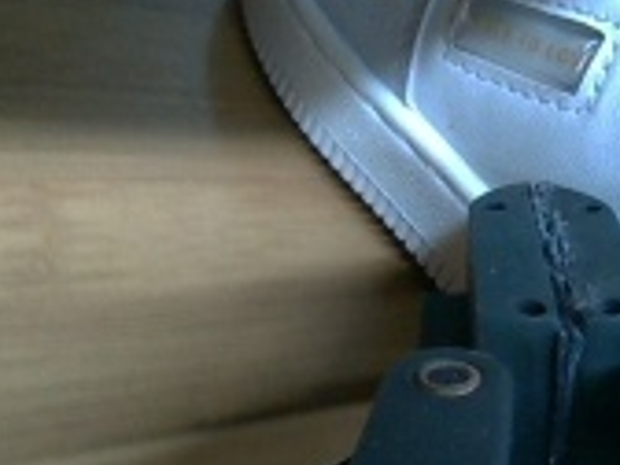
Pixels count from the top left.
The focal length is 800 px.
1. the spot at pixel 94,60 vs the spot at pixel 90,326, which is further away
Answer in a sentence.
The spot at pixel 94,60 is deeper.
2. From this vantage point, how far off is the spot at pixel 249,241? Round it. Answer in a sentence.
It's roughly 13 cm from the lens.
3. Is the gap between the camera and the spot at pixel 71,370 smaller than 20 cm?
Yes.
